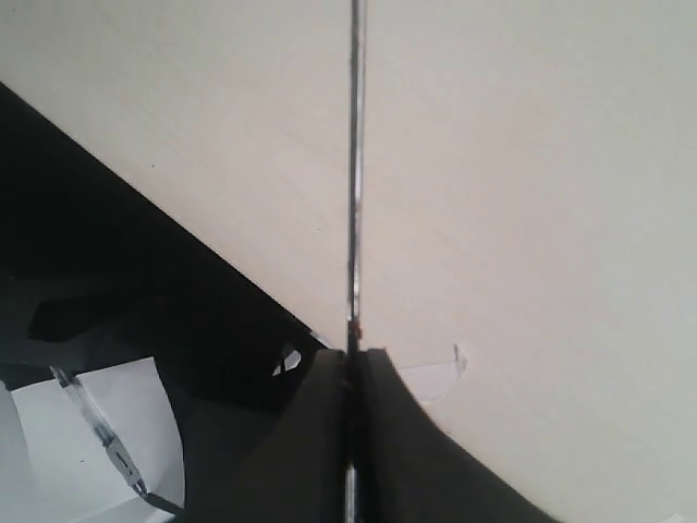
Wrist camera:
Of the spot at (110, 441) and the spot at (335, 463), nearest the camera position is the spot at (335, 463).
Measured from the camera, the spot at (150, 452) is 42 centimetres away.
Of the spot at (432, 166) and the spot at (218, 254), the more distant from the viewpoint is the spot at (218, 254).
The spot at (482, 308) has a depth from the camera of 23 centimetres.
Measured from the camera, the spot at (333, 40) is 22 centimetres away.
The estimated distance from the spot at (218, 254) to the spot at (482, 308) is 13 centimetres.
